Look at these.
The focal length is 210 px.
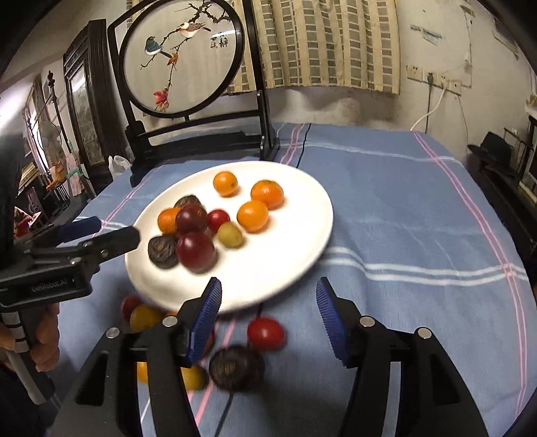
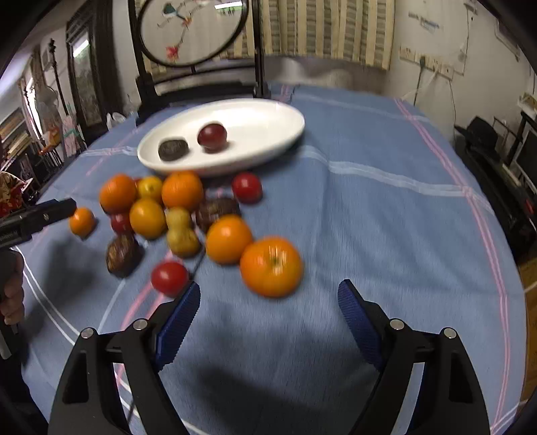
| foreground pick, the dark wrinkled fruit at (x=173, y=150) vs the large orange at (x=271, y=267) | The large orange |
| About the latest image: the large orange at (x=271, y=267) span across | 42 millimetres |
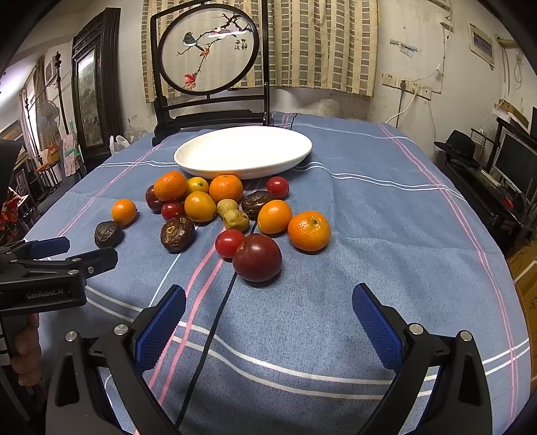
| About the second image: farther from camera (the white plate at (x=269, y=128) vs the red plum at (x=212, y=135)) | The white plate |
